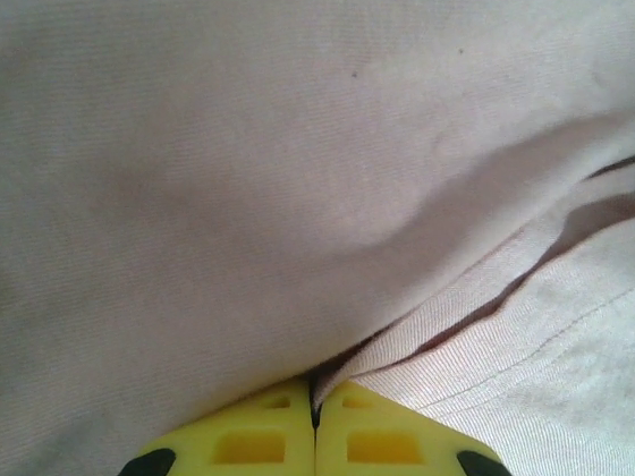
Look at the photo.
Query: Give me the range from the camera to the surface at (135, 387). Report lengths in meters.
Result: 0.077
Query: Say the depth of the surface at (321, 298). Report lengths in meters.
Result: 0.084
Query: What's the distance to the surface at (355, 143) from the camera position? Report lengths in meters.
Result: 0.085
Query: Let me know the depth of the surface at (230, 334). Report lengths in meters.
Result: 0.079
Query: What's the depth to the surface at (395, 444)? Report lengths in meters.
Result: 0.071
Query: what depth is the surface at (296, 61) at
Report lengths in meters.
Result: 0.080
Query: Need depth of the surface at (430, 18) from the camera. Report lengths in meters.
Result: 0.085
